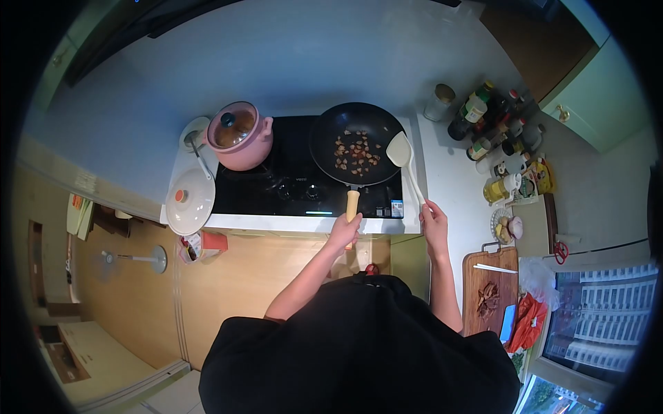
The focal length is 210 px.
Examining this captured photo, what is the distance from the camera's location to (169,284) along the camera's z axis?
139.3 centimetres

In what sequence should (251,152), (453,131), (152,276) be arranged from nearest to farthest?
(251,152)
(453,131)
(152,276)

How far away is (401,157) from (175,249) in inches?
71.87

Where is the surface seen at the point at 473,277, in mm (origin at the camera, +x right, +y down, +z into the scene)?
(483, 217, 614)

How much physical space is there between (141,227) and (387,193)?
7.332 ft

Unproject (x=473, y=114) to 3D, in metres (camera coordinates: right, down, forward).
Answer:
(0.477, -0.352, 0.564)

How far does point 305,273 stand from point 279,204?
0.37 metres

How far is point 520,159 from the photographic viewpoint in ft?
1.78

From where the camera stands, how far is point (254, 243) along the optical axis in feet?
4.70

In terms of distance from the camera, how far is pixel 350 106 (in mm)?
698

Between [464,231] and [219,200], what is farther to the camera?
[219,200]

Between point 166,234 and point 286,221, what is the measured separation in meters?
1.46

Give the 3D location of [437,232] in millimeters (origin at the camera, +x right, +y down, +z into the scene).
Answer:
(236, 38, 456)

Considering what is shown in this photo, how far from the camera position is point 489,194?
68.8 cm

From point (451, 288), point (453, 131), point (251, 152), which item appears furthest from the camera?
point (453, 131)

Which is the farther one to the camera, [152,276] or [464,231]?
[152,276]

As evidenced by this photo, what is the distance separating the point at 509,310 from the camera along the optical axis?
0.57 meters

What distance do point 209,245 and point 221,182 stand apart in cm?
69.6

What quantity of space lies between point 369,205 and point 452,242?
0.33m

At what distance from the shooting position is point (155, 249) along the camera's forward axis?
4.524 feet

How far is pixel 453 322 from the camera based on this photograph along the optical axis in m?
0.39

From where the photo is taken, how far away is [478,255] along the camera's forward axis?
24.67 inches

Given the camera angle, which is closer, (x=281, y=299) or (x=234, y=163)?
(x=281, y=299)
